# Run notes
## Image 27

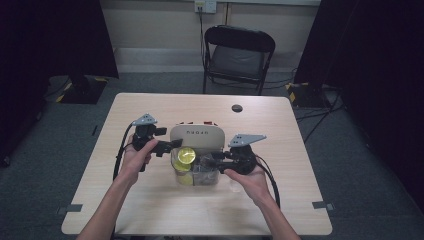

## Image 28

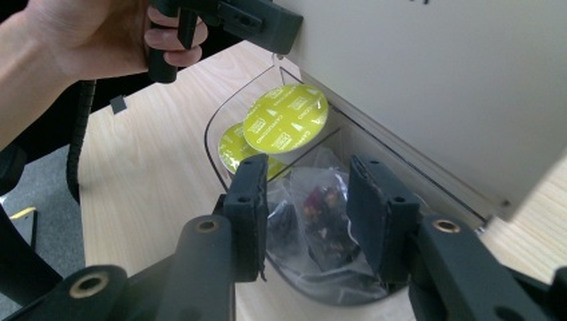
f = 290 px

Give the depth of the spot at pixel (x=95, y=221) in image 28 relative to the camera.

Estimated at 30.2 cm.

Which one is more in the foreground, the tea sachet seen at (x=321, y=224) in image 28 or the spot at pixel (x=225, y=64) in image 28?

It's the tea sachet seen at (x=321, y=224) in image 28.

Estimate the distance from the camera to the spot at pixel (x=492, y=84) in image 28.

The depth is 8.6 cm.

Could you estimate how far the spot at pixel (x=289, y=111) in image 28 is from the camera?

The depth is 17.2 cm.

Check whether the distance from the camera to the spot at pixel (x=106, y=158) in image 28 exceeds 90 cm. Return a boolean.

False

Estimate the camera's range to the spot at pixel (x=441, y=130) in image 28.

Roughly 10.8 cm.

